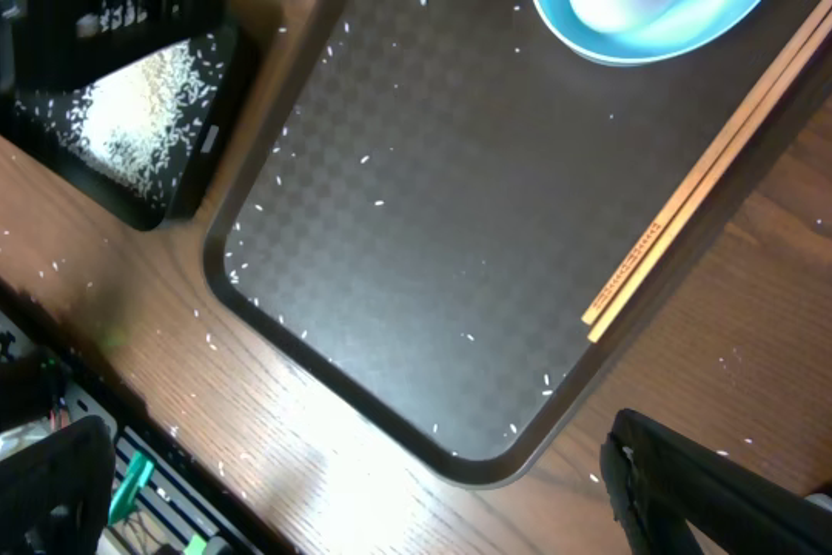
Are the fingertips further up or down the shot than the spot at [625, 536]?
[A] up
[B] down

A

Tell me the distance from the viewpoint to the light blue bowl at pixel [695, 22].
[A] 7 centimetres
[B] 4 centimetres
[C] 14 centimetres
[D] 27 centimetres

D

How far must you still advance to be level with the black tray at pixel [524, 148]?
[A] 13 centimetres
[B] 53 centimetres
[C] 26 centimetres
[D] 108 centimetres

C

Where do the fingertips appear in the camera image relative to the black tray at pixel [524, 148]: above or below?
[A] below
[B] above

A

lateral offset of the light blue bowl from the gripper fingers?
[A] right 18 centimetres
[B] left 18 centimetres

A

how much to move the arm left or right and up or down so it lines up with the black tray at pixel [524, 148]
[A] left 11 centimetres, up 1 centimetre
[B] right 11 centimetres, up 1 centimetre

B

